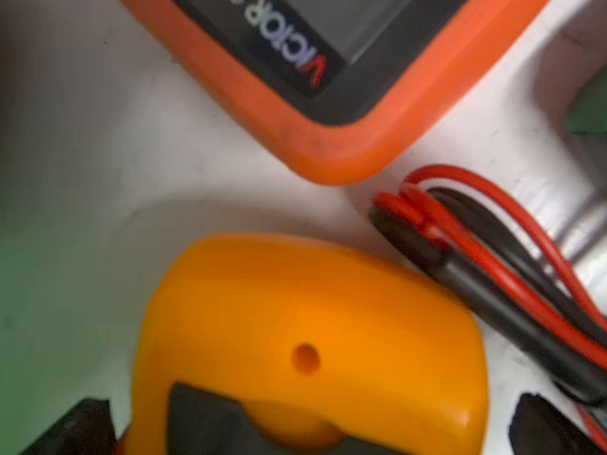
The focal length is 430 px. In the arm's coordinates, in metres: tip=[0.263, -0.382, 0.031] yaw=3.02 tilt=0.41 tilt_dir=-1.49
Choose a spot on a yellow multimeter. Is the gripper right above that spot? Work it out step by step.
Yellow multimeter: pixel (305, 329)
Where the gripper would land: (312, 414)
Error right in the picture ≈ 0.002 m
Error up in the picture ≈ 0.028 m
Picture right, in the arm's axes = (cos(yaw), sin(yaw)) = (cos(3.02), sin(3.02)) = (-0.993, 0.121)
Picture up, in the arm's axes = (-sin(yaw), cos(yaw)) = (-0.121, -0.993)
Move = error right × picture right + error up × picture up = 0.002 × (-0.993, 0.121) + 0.028 × (-0.121, -0.993) = (-0.005, -0.028) m
New position = tip + move = (0.263, -0.382) + (-0.005, -0.028) = (0.258, -0.410) m
Length of the move = √((-0.005)² + (-0.028)²) = 0.028 m
Lined up (within 0.02 m)? 0.028 ≥ 0.02, so no
